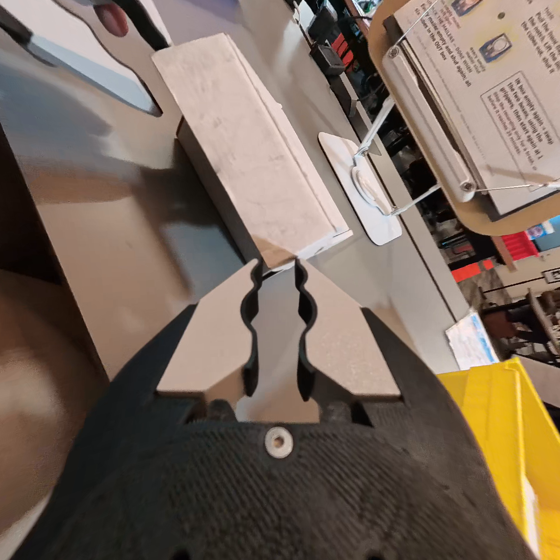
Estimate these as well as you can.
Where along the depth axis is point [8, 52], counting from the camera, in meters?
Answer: It's roughly 0.152 m from the lens.
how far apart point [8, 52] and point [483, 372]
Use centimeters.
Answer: Best guess: 53.0 cm.
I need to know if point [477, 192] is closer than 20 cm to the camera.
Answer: Nope.
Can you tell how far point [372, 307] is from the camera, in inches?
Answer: That's 12.7 in.
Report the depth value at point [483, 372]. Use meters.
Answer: Around 0.299 m.
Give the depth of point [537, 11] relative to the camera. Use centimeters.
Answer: Maybe 25.1 cm.
